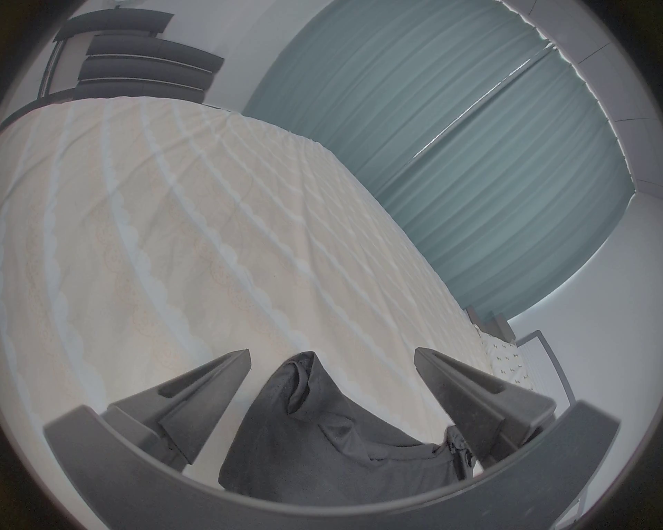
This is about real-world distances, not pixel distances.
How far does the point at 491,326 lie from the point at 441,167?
1.41m

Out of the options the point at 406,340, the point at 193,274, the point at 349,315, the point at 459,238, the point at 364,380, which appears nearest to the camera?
the point at 193,274

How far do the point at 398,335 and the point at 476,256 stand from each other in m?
1.37

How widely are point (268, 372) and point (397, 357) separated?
0.21 m

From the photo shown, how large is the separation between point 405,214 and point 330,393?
1.39m

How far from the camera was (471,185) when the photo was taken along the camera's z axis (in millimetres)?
1017

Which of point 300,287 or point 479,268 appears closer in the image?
point 300,287

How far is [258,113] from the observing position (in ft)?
4.62

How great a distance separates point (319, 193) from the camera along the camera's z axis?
44.3cm

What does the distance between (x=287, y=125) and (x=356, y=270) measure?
1.71m

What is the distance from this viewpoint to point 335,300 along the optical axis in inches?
9.58

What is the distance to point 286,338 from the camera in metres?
0.16

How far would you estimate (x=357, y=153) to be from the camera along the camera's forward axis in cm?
125.6

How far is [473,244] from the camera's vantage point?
115.6cm

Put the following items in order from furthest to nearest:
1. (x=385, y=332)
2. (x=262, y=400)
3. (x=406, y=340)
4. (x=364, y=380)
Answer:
(x=406, y=340) → (x=385, y=332) → (x=364, y=380) → (x=262, y=400)

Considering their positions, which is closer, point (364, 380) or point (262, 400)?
point (262, 400)

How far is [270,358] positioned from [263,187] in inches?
10.58

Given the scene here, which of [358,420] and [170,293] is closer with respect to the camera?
[170,293]

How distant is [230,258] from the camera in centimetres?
16.8

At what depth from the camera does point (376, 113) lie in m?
1.08

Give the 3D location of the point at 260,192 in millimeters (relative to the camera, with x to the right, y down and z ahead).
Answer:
(-116, -121, 274)

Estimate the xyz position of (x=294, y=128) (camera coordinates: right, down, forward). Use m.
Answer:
(-0.328, -1.233, 1.356)

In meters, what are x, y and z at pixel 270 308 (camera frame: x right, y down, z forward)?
(-0.059, 0.043, 0.169)
